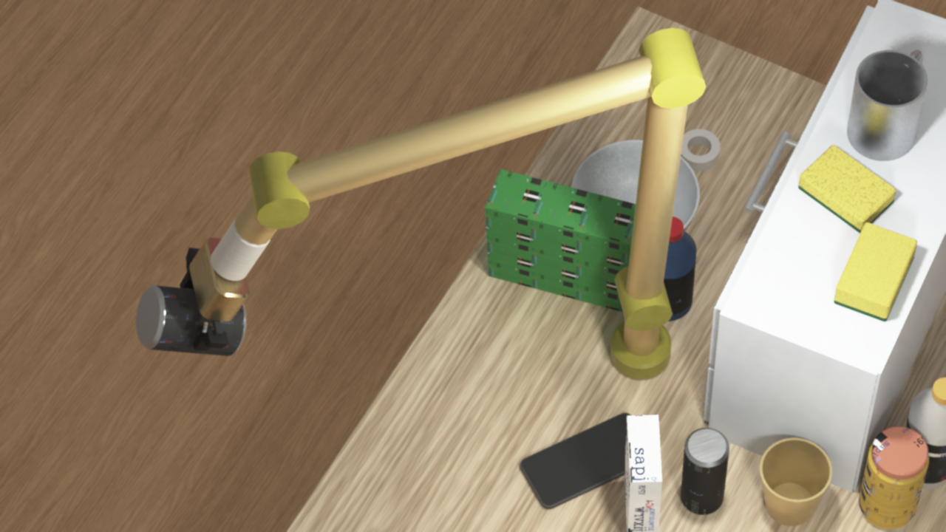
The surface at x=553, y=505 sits 299 cm from the camera.
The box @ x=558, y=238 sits 304 cm from the camera.
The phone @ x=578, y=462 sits 302 cm from the camera.
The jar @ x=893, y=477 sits 285 cm from the camera.
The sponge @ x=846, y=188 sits 285 cm from the camera.
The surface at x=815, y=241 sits 285 cm from the camera.
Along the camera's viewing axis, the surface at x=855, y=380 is 278 cm out.
